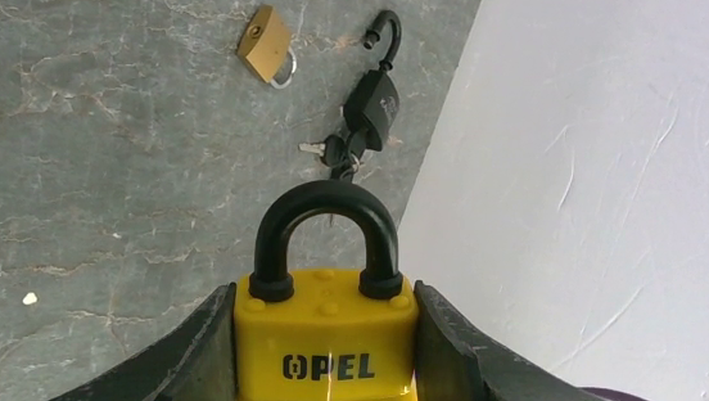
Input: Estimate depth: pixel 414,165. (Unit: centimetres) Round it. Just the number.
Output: 67
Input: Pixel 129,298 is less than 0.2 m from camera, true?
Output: No.
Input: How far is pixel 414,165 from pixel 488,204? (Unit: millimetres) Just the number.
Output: 111
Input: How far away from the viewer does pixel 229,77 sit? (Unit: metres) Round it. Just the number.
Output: 0.35
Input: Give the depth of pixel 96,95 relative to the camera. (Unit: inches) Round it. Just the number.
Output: 11
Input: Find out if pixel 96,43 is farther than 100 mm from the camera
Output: Yes.
